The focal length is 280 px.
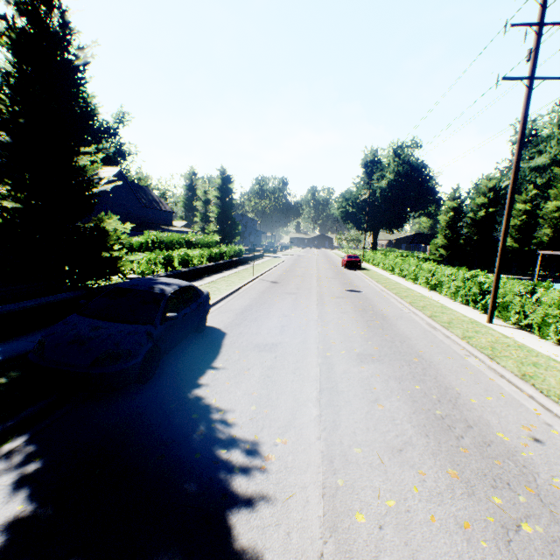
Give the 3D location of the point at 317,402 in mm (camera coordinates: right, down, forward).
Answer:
(680, 2248, 5121)

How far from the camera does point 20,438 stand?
3875 millimetres

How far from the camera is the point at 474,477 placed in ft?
12.0

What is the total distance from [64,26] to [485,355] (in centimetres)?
1655

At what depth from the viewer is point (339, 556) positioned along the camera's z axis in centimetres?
264

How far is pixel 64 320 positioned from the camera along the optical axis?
5.47m

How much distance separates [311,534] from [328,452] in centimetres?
117

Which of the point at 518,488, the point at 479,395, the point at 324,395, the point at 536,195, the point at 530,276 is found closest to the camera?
the point at 518,488

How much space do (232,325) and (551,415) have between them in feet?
26.0

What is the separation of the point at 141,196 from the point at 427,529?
53138 mm

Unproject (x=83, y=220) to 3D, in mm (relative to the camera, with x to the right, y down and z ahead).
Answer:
(-24314, -7419, 34656)

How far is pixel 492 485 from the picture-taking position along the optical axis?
354cm

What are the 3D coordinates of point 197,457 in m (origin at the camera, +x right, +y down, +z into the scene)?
(-1.09, 2.34, 3.70)

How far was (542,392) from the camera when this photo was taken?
5801 millimetres

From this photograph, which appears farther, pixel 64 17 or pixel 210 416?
pixel 64 17

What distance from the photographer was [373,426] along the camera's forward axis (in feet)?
14.9

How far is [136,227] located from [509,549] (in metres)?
43.8

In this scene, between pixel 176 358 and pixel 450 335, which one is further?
pixel 450 335

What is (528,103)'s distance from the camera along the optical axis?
9961 mm

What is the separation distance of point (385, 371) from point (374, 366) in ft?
1.03

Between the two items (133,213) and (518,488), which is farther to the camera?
(133,213)

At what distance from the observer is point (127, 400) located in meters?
4.89

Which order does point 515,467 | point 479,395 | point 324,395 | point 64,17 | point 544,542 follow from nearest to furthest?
point 544,542
point 515,467
point 324,395
point 479,395
point 64,17
